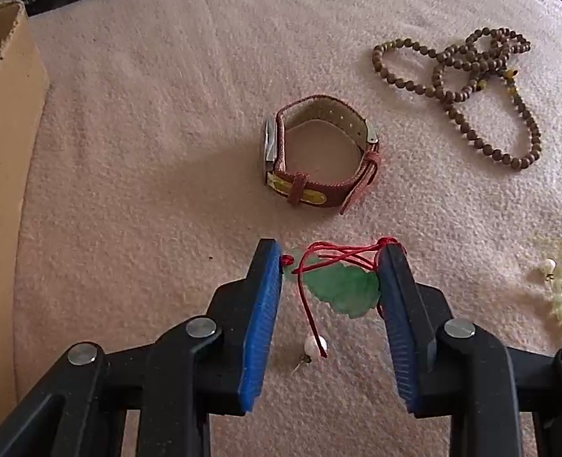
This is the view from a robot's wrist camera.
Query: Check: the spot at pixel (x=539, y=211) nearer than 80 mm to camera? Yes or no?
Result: No.
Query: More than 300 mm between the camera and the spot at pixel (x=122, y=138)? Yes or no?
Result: No.
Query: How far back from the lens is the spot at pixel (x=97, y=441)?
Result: 63 mm.
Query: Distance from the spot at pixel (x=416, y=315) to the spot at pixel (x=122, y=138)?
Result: 173 mm.
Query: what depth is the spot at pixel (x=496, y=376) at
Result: 64 mm.
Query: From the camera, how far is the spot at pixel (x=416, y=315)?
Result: 86 mm.
